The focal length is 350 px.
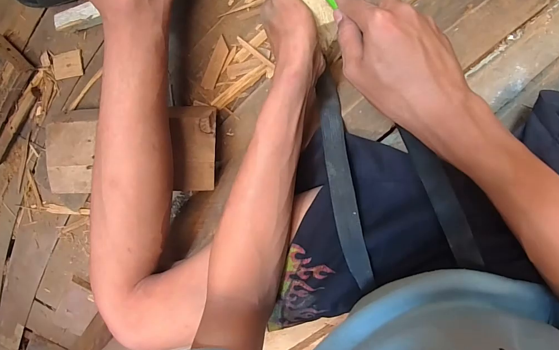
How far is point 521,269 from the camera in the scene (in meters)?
0.248

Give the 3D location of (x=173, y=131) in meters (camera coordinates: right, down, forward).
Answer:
(-0.137, -0.056, 0.425)

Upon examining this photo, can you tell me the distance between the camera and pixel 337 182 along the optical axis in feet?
1.126

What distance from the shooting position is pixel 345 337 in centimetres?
20.8

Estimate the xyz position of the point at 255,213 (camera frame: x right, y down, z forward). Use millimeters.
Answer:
(-22, 35, 317)

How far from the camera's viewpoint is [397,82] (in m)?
0.216

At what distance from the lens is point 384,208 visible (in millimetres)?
340

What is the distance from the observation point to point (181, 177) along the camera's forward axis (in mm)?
454

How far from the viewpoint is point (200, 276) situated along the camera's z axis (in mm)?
369

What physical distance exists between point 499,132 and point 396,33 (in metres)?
0.099

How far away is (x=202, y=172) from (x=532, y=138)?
401 mm

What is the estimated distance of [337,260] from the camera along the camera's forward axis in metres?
0.339

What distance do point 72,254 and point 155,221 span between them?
0.340 metres

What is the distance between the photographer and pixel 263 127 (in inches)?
12.44

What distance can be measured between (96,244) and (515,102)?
575 millimetres

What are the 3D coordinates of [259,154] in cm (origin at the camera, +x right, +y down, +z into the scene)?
(-1.8, -1.9, 31.7)

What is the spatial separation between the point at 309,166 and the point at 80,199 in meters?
0.385
